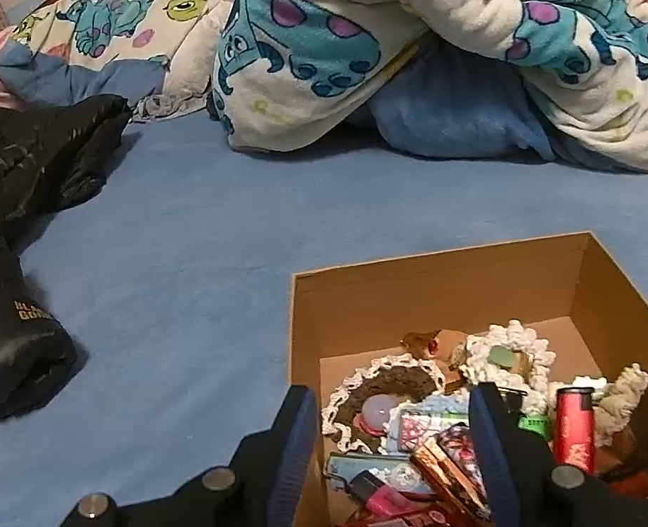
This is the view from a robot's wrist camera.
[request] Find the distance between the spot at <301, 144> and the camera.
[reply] 22.8 in
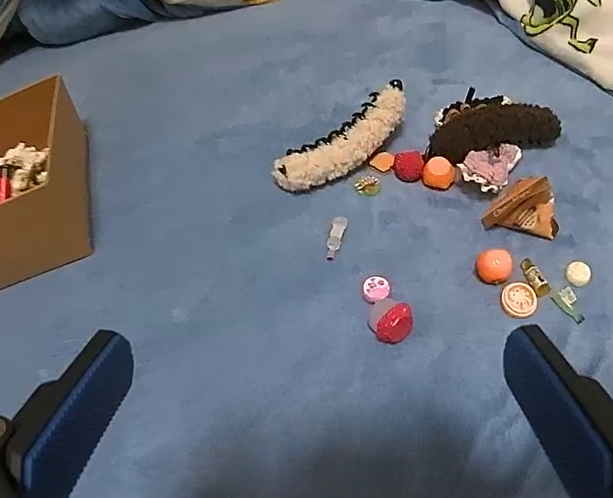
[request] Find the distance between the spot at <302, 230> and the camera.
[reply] 12.7 in
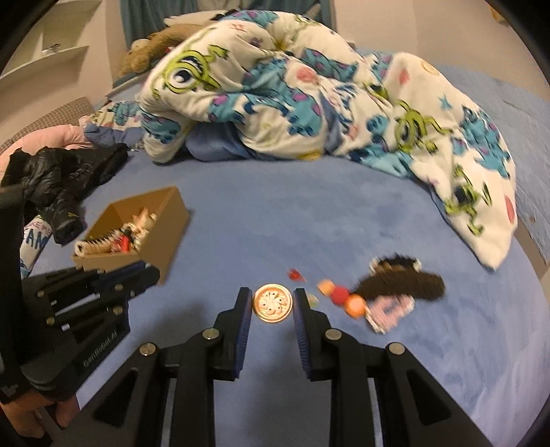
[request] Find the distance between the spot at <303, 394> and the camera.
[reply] 6.7 in
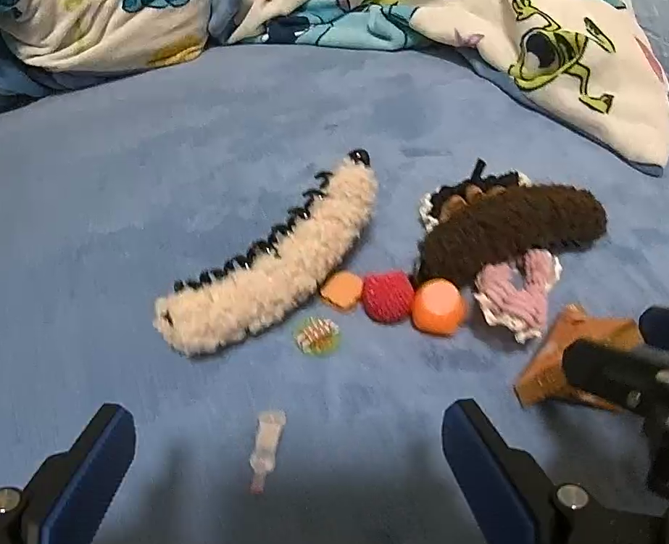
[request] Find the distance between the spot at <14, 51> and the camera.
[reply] 14.8 in
